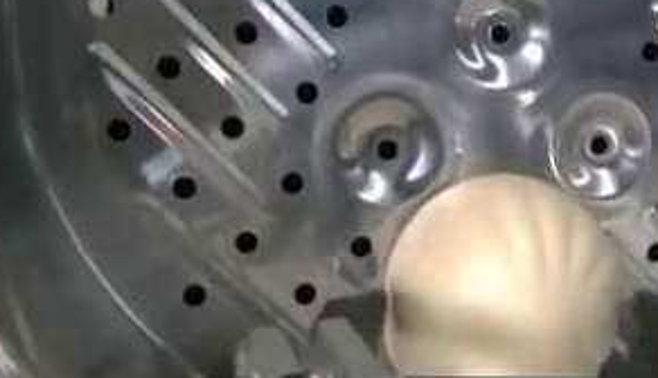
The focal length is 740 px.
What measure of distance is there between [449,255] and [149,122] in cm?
9.6

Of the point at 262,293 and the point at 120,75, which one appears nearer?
the point at 120,75

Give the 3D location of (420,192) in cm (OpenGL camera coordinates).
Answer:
(2.9, -0.1, -23.4)

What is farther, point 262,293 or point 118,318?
point 262,293

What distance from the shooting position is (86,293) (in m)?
0.214

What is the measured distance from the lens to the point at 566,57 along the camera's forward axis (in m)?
0.228

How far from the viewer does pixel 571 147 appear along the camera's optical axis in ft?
0.766

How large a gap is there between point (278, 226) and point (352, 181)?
2.6 cm

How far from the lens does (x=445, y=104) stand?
229mm

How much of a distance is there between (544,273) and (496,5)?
8.5cm

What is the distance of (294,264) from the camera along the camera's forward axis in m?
0.242

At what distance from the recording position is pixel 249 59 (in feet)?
0.730

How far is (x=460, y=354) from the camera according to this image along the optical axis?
0.223 m

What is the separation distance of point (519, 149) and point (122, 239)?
0.121m

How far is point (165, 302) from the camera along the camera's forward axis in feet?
0.747

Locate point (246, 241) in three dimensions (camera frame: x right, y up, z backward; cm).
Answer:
(-2.4, -1.6, -23.6)

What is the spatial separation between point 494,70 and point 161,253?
113mm

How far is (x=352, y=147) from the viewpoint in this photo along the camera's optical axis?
0.754 ft

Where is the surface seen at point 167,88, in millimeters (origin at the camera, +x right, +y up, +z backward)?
(-45, 29, -222)

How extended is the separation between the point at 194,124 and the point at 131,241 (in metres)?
0.037
